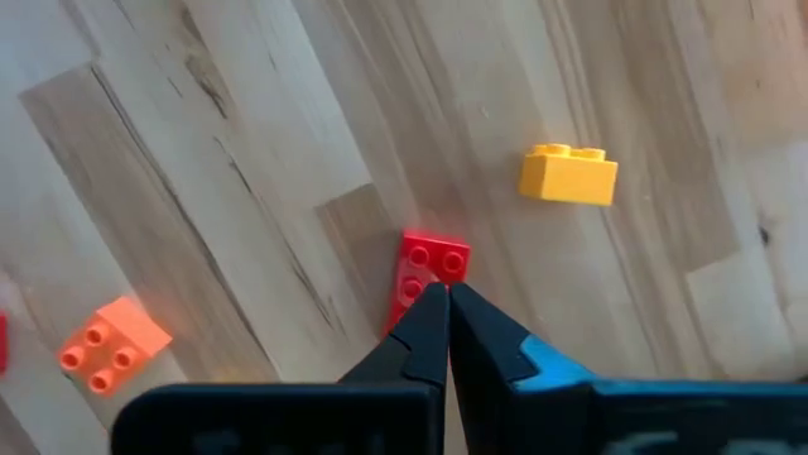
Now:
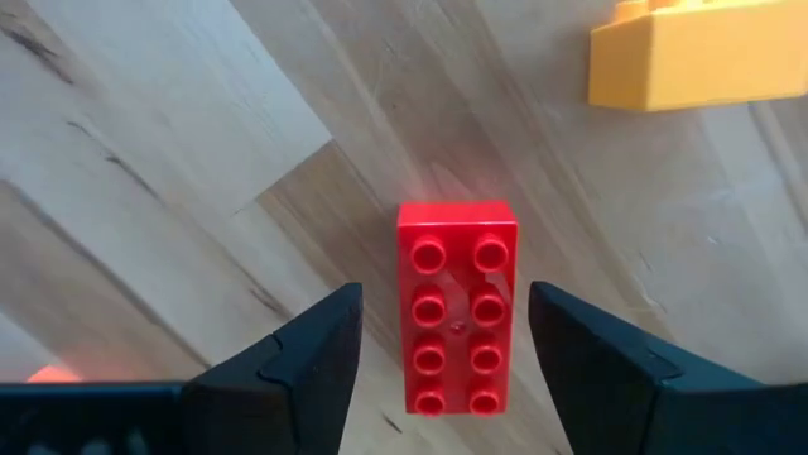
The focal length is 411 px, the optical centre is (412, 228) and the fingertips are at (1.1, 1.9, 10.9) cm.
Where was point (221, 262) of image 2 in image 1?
[279, 245]
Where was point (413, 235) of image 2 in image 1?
[411, 245]
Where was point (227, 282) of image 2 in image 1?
[279, 261]
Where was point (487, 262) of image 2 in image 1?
[450, 266]
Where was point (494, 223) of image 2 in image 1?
[457, 245]
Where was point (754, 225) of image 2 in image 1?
[600, 279]
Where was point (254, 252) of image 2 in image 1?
[303, 242]
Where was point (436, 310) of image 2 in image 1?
[417, 290]
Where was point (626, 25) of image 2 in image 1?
[536, 157]
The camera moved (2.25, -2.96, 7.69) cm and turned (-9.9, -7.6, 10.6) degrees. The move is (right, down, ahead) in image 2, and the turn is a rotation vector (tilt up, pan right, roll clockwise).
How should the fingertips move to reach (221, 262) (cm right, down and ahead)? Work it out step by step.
In image 1: (279, 245)
Lens distortion: small
Corrected for the turn = (279, 245) rotated by (9.9, 7.6, -10.6) degrees = (335, 193)
Parallax in x = 335 - 221 = 114 px
Pixels from centre = 335 - 412 = -77 px
Depth = (focal length × move right - pixels from centre × move ahead) / parallax = (411 × 2.25 - (-77) × 7.69) / 114 = (924.75 - (-592.13)) / 114 = 1516.88 / 114 = 13.3 cm
Right of the camera = (x - centre x) × depth / focal length = (221 - 412) × 13.3 / 411 = -6.2 cm
Down from the camera = (y - centre y) × depth / focal length = (262 - 228) × 13.3 / 411 = 1.1 cm
From the fingertips = (right, down, depth) - fingertips = (-6.2, 1.1, 13.3) - (1.1, 1.9, 10.9) = (-7.3, -0.8, 2.4) cm
If I closed now, would that point be between the fingertips? no
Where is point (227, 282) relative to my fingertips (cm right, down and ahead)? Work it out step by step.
In image 1: (279, 261)
Lens distortion: small
Corrected for the turn = (279, 261) rotated by (9.9, 7.6, -10.6) degrees = (339, 208)
Parallax in x = 339 - 227 = 112 px
Pixels from centre = 339 - 412 = -73 px
Depth = (focal length × move right - pixels from centre × move ahead) / parallax = (411 × 2.25 - (-73) × 7.69) / 112 = (924.75 - (-561.37)) / 112 = 1486.12 / 112 = 13.3 cm
Right of the camera = (x - centre x) × depth / focal length = (227 - 412) × 13.3 / 411 = -6.0 cm
Down from the camera = (y - centre y) × depth / focal length = (282 - 228) × 13.3 / 411 = 1.7 cm
From the fingertips = (right, down, depth) - fingertips = (-6.0, 1.7, 13.3) - (1.1, 1.9, 10.9) = (-7.1, -0.2, 2.4) cm
If I closed now, would that point be between the fingertips? no
